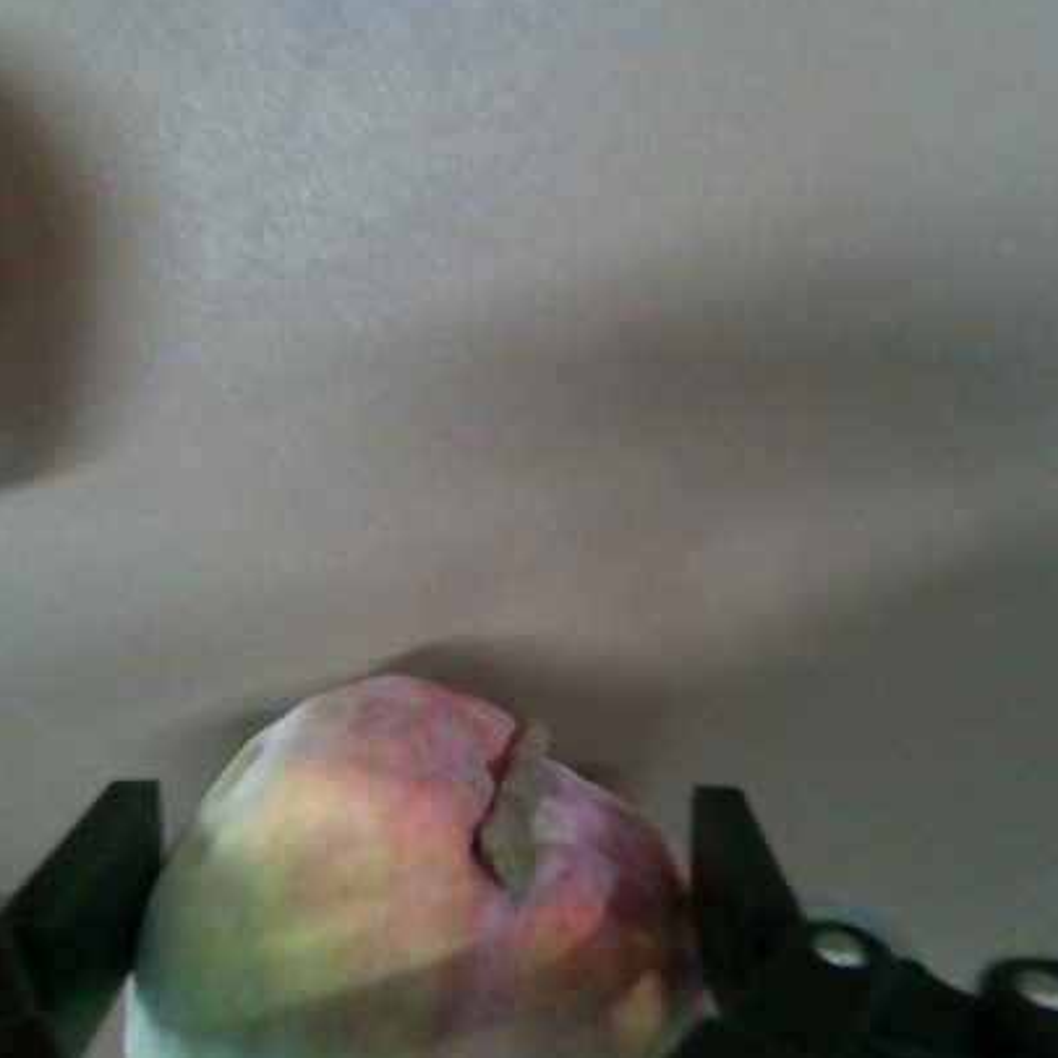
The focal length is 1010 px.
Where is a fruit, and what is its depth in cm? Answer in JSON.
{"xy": [333, 918], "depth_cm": 12.0}
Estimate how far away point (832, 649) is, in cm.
16.5
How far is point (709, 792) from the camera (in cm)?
14.3
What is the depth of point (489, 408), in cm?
16.3
